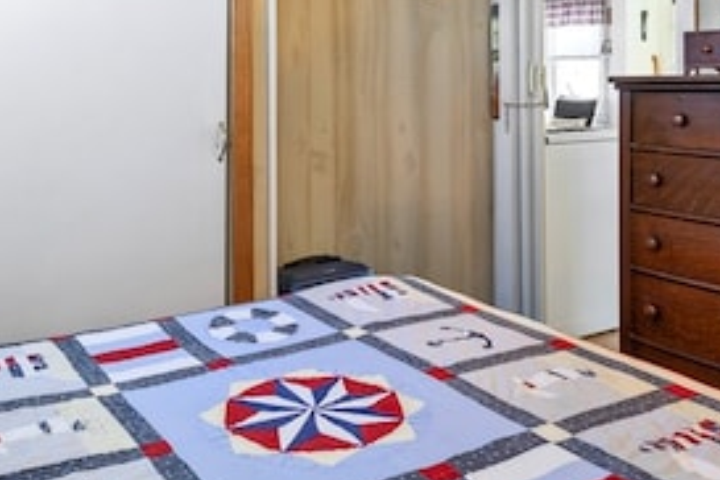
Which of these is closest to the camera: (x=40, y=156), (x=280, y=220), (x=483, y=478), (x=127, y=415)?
(x=483, y=478)

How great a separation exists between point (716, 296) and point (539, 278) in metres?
1.43

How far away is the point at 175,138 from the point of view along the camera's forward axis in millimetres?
3105

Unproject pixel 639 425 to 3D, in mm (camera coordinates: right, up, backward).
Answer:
(442, -297, -1592)

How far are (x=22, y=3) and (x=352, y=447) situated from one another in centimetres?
191

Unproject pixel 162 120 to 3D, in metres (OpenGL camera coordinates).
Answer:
(-0.61, 0.37, -3.07)

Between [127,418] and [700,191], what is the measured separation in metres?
1.85

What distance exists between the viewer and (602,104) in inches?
238

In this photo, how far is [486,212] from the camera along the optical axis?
14.1ft

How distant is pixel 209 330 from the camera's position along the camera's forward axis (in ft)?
7.11

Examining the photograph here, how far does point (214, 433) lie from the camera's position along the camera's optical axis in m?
1.58

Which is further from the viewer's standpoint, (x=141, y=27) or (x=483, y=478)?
(x=141, y=27)

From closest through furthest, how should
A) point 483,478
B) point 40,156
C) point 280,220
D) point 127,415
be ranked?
point 483,478 < point 127,415 < point 40,156 < point 280,220

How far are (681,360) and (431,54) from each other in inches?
68.0

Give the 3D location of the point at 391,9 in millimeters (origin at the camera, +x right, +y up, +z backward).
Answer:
(116, 894, -3987)

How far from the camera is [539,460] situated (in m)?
1.47

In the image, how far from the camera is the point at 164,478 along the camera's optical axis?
1409 mm

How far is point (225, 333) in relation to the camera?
2139 mm

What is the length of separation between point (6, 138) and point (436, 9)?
6.36ft

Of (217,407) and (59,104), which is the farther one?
(59,104)

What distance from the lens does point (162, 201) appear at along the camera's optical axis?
3.08m

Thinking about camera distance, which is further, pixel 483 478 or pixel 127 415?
pixel 127 415

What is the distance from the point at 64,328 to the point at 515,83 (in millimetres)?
2162
